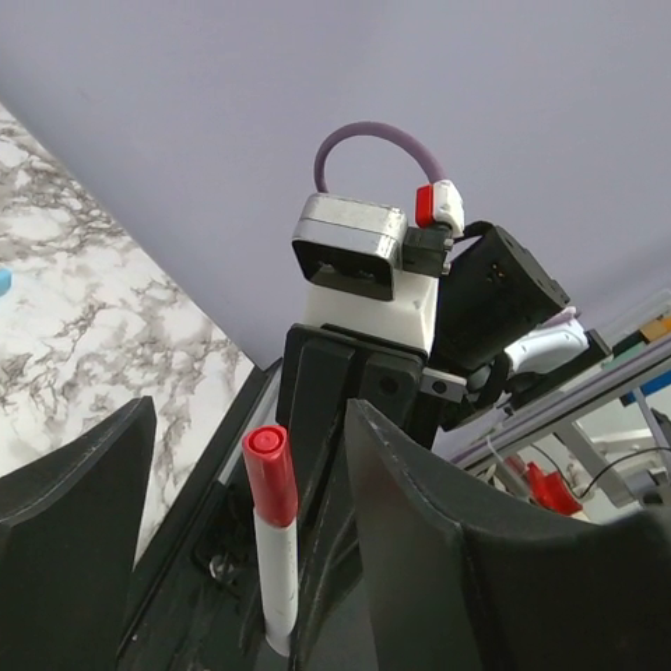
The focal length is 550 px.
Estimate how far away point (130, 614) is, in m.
0.459
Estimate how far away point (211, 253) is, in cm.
83.0
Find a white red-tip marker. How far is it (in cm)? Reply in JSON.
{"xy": [264, 446], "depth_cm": 14.1}
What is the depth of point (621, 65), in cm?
63.7
